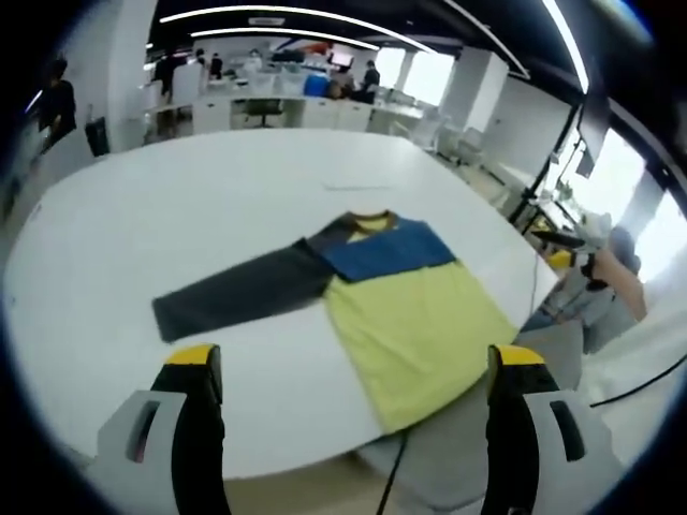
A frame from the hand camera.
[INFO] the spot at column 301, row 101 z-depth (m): 2.06
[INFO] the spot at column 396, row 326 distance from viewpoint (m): 0.36
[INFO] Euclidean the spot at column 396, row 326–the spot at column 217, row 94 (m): 2.58
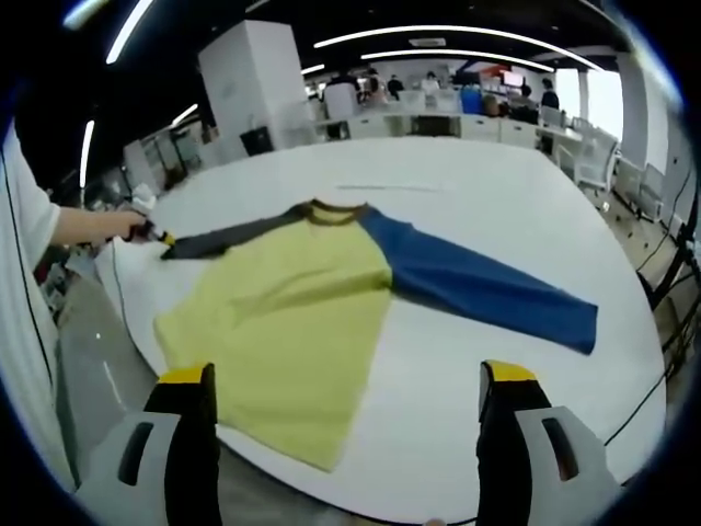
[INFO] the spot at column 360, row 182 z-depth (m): 0.59
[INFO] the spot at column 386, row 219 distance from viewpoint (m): 0.41
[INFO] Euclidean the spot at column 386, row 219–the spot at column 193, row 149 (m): 6.76
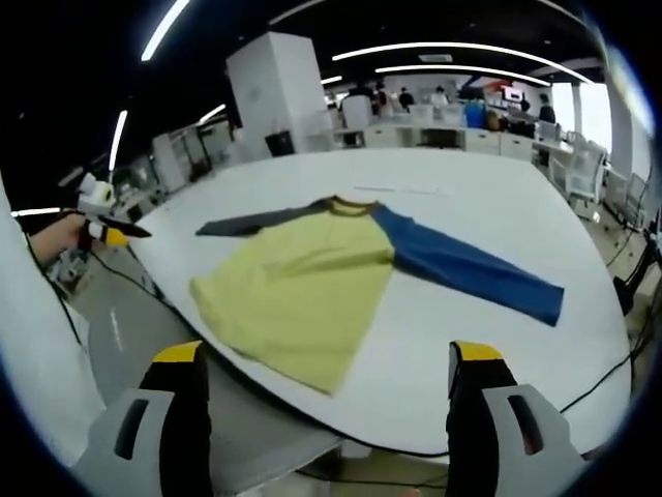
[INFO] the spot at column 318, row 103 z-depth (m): 2.96
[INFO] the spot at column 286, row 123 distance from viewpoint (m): 2.70
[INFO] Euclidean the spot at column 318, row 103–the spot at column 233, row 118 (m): 1.47
